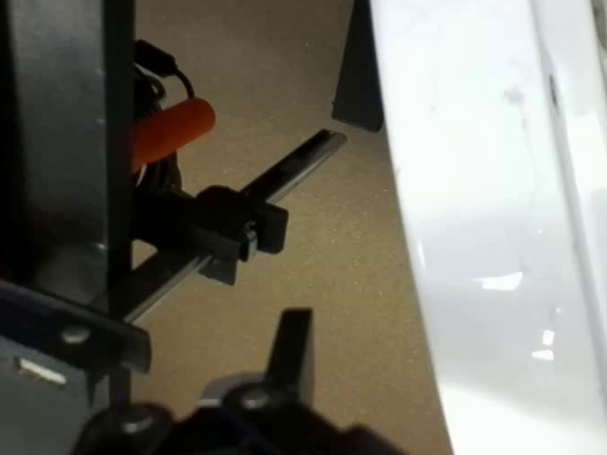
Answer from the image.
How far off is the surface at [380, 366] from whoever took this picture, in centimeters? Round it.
Approximately 107 centimeters.
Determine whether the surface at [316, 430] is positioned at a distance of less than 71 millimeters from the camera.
No.
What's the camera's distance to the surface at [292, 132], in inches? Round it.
It's about 38 inches away.
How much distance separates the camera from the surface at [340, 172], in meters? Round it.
Approximately 0.95 meters.
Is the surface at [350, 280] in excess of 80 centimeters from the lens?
Yes.
